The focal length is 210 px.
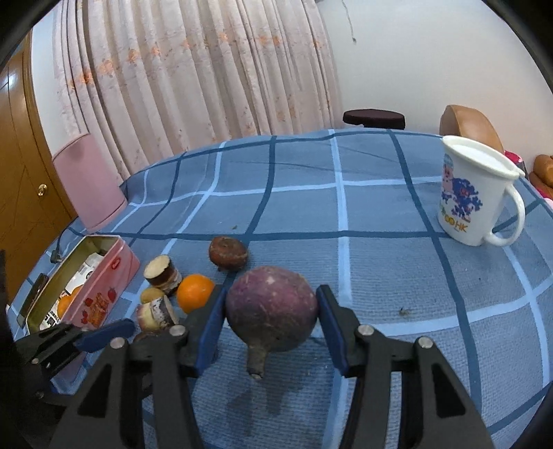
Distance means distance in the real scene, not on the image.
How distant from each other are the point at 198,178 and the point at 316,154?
21.8cm

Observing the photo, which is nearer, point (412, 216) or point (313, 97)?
point (412, 216)

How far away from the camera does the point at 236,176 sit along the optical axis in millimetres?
347

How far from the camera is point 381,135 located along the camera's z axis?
279 millimetres

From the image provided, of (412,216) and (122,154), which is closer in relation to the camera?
(412,216)

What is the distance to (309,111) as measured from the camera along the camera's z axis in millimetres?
1756

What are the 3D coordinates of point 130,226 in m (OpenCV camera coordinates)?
(-0.263, -0.019, 0.337)

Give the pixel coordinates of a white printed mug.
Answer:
(474, 197)

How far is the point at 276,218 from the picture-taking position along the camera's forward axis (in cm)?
25.4

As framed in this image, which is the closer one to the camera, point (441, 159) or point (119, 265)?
point (119, 265)

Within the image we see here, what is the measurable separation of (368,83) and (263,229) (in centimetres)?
244.4

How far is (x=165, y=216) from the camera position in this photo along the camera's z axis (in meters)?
0.332

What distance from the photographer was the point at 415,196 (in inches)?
8.94

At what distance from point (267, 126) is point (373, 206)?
4.675 feet

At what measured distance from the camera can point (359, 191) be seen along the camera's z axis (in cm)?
25.4

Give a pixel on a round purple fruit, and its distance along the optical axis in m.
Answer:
[271,309], 0.092 m

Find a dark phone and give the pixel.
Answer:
(33, 301)

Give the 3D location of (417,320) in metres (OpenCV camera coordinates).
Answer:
(0.109, 0.062, 0.120)

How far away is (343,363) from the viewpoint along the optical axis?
64 millimetres

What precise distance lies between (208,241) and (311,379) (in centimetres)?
19.0
